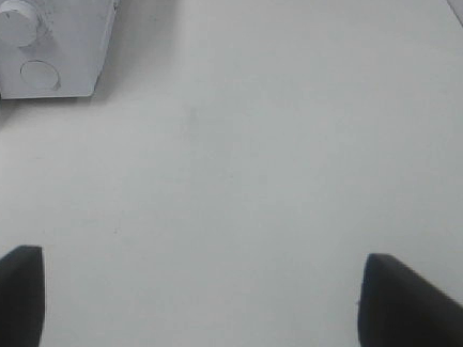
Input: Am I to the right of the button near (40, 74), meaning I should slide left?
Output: yes
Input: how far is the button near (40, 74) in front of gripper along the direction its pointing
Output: 0.401 meters
